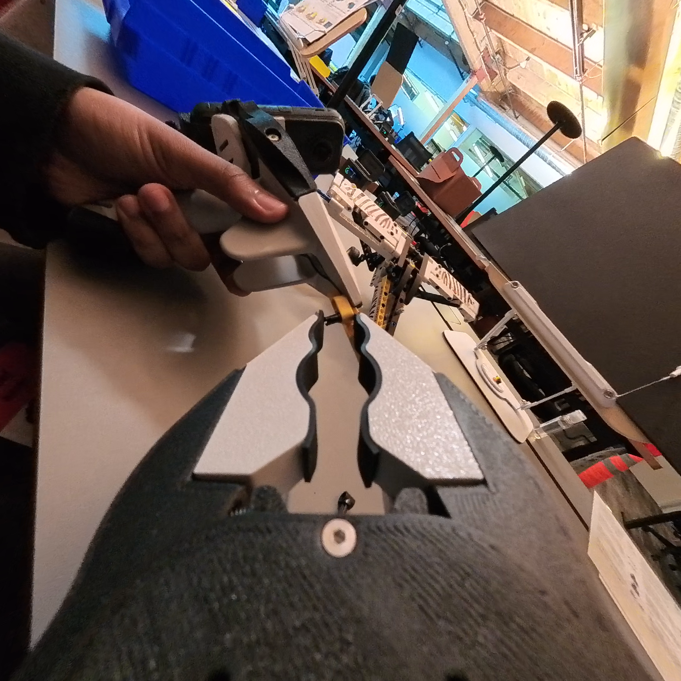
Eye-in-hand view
Find the real distance, not the image one, between the point at x=493, y=481 and the point at x=434, y=400. Tell me briefly. Approximately 0.025 m.
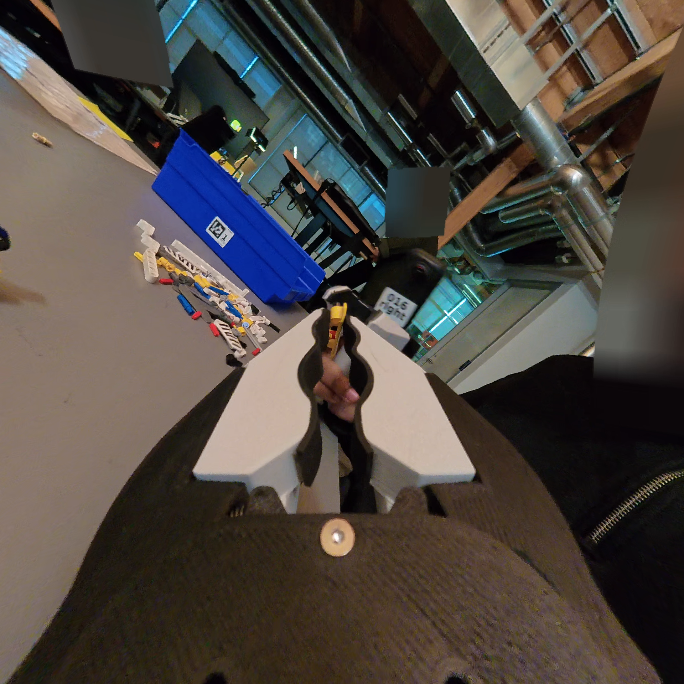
Find the real distance, not the image one, between the point at x=71, y=264 and the point at x=320, y=294. Tell me briefly. Approximately 2.004 m.
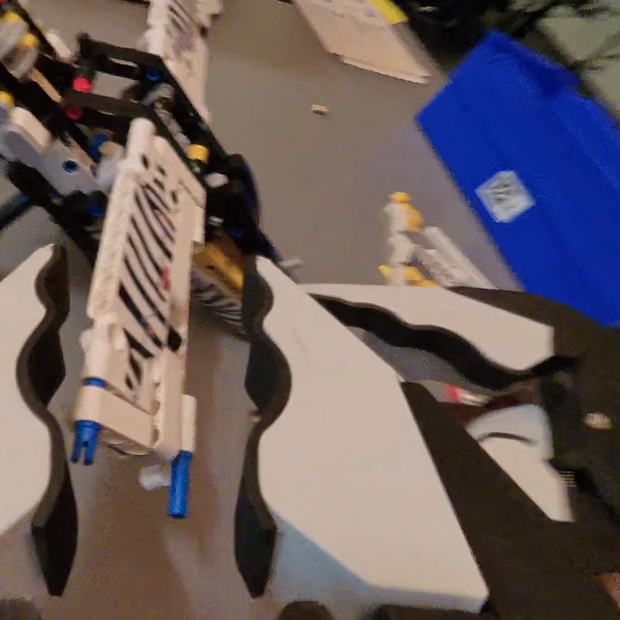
Find the real distance, not the image one, between the point at x=241, y=404 and the point at x=119, y=325. Tell me briefly. Approximately 0.157 m.
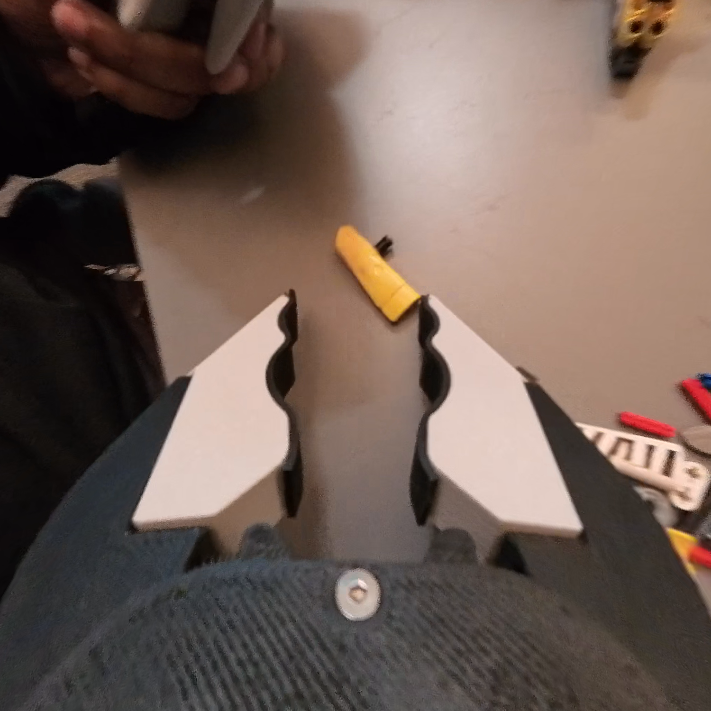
Find the real distance, not the image one, between the point at x=176, y=122 and the point at x=68, y=321. Tell me briefly. Approximately 0.126 m.
